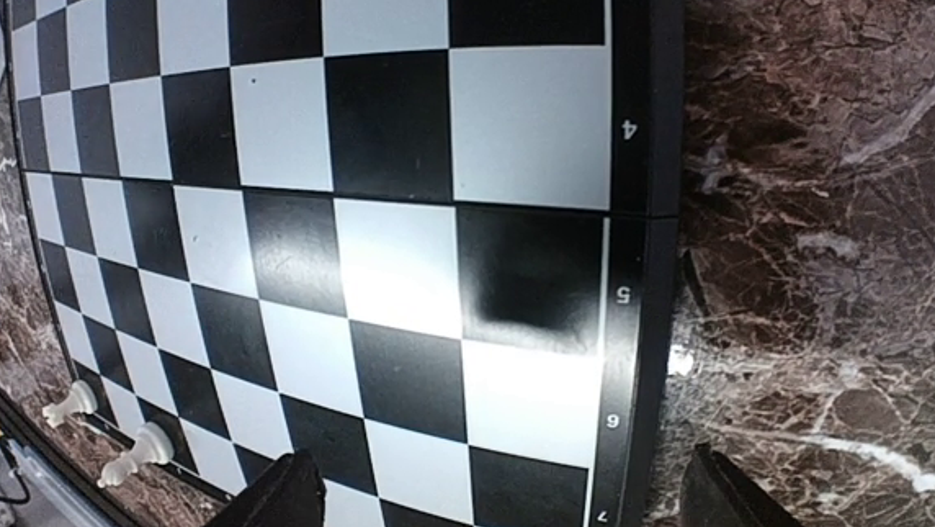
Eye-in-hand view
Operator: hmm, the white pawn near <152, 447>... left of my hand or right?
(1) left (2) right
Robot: (1) left
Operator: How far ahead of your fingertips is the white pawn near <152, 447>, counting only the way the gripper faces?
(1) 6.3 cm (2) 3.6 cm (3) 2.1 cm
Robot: (1) 6.3 cm
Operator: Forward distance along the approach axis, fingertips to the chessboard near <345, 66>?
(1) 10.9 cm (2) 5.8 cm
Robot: (2) 5.8 cm
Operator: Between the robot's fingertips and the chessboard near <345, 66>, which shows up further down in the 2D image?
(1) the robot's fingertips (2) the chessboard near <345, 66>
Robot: (1) the robot's fingertips
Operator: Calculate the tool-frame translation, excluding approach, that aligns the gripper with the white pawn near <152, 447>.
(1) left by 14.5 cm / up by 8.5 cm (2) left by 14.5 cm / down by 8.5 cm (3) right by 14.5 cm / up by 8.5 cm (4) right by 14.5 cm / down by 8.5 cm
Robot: (2) left by 14.5 cm / down by 8.5 cm
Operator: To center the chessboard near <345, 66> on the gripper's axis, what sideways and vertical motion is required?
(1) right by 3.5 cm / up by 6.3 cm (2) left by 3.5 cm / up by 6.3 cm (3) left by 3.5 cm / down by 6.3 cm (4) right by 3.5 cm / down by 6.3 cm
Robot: (2) left by 3.5 cm / up by 6.3 cm
